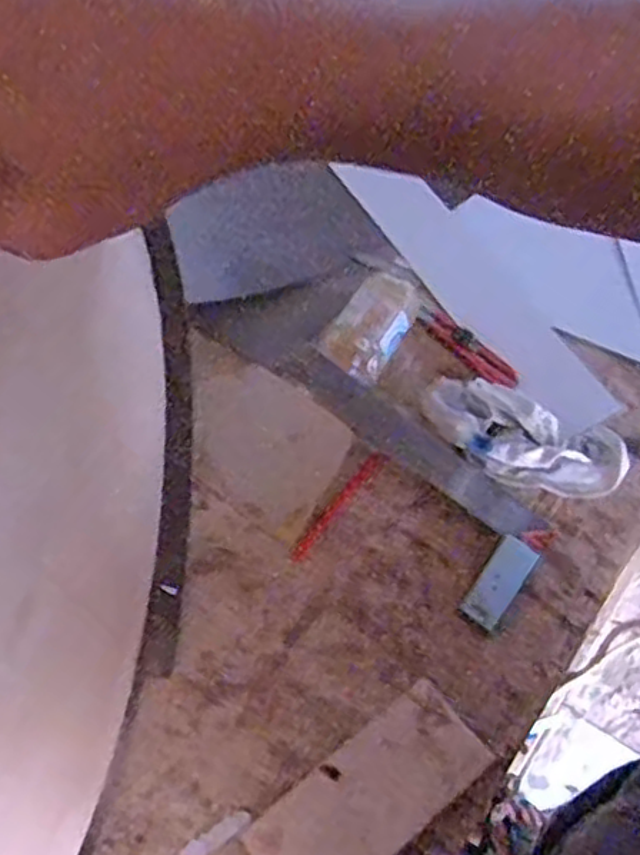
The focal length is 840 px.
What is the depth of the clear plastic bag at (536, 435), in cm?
81.0
